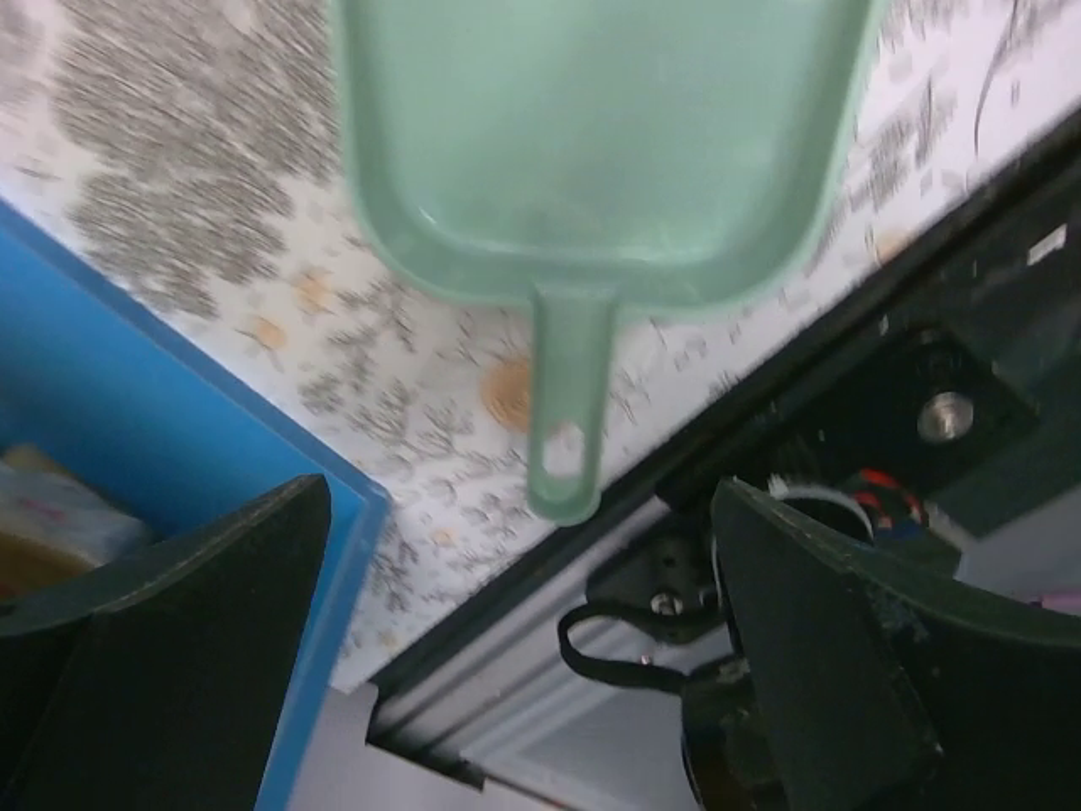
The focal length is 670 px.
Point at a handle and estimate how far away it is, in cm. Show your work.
Pixel: (571, 320)
Edges: (566, 522), (575, 291)
Apparent span = sqrt((575 - 566)^2 + (522 - 291)^2) = 231 px
Physical span ≈ 8.0 cm
Distance from the camera = focal length * physical span / apparent span = 670 * 8.0 / 231 = 23.2 cm
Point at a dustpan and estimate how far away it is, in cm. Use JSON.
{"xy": [576, 161], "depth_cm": 20.8}
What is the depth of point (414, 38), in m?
0.19
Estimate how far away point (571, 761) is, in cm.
44.5
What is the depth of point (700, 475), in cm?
28.4
